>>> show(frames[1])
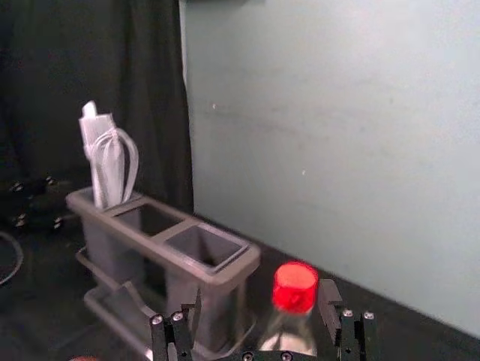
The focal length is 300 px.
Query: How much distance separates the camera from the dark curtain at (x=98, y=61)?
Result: 80.4 centimetres
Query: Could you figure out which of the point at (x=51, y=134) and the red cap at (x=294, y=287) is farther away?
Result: the point at (x=51, y=134)
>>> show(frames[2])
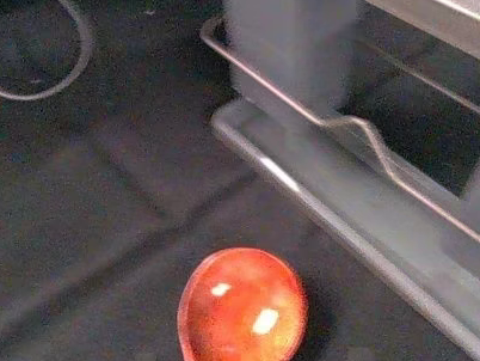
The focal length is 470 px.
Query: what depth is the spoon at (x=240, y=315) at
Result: 24.4 centimetres
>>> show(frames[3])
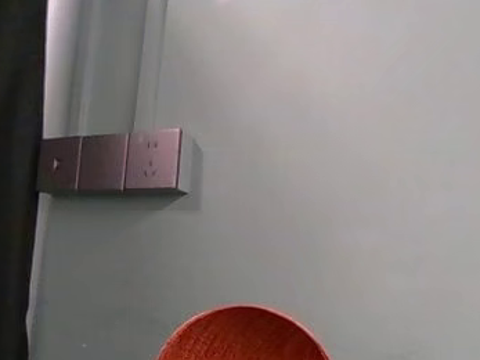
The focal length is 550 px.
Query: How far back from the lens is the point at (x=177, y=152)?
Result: 75.4 centimetres
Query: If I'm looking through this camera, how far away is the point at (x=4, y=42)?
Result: 85.6 centimetres
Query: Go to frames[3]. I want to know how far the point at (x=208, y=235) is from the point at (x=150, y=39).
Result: 33.1 centimetres
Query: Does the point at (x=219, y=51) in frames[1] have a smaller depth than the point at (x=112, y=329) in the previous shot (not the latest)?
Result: no
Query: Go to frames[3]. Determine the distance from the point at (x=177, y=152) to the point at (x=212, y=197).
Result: 7.8 centimetres
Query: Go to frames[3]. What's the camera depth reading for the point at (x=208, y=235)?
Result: 75.3 centimetres
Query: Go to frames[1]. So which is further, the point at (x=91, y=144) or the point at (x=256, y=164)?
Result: the point at (x=256, y=164)
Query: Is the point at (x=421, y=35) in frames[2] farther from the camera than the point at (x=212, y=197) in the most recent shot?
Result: no
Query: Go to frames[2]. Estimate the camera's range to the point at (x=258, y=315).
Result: 24.2 centimetres
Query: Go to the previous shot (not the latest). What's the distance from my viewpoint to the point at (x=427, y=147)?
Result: 32.2 centimetres
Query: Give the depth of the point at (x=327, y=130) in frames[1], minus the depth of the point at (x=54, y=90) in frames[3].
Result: -18.1 centimetres
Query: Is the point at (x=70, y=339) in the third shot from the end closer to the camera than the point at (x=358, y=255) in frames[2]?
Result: no
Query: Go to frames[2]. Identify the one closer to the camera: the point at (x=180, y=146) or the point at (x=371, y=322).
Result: the point at (x=371, y=322)
